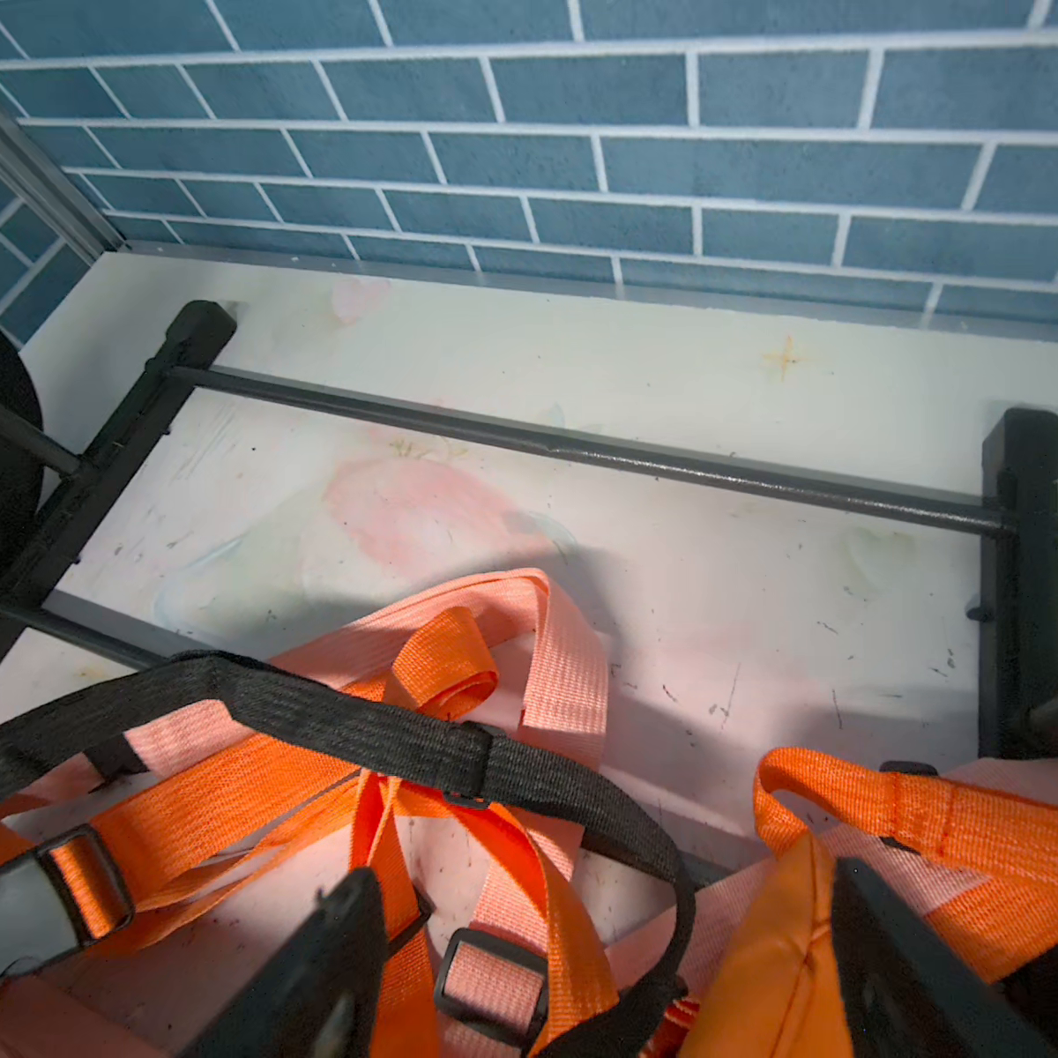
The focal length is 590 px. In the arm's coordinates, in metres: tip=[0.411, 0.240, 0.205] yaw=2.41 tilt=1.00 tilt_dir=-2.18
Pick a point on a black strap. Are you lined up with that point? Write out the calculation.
Black strap: at (455, 758)
Where the gripper would land if it went straight down: (669, 906)
Error right in the image ~ -0.080 m
Error up in the image ~ 0.047 m
Image right, in the arm's axes = (cos(yaw), sin(yaw)) = (cos(2.41), sin(2.41)) = (-0.744, 0.668)
Image up, in the arm's axes = (-sin(yaw), cos(yaw)) = (-0.668, -0.744)
Move = error right * image right + error up * image up = -0.080 * (-0.744, 0.668) + 0.047 * (-0.668, -0.744) = (0.028, -0.088) m
New position = tip + move = (0.411, 0.240) + (0.028, -0.088) = (0.439, 0.152) m
Distance to move = sqrt(0.028**2 + (-0.088)**2) = 0.092 m
Lined up (within 0.02 m)? 0.092 >= 0.02, so no
